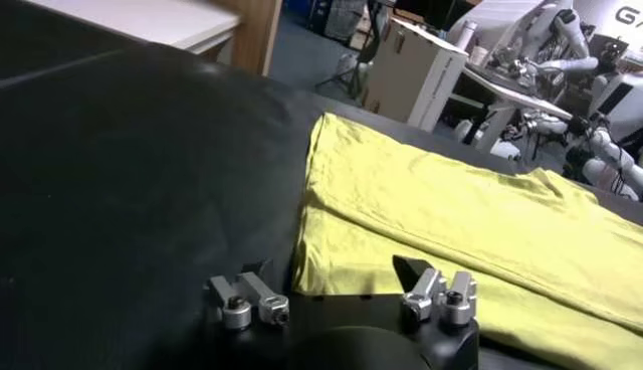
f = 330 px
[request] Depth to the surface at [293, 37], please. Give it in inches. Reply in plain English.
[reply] Along the camera's viewing axis, the surface at [293, 37] is 196.8 inches out.
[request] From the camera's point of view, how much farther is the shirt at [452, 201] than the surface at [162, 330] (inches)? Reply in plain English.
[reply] From the camera, the shirt at [452, 201] is more distant than the surface at [162, 330] by 8.5 inches.
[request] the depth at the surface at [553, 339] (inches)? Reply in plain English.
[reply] The surface at [553, 339] sits 9.6 inches from the camera.
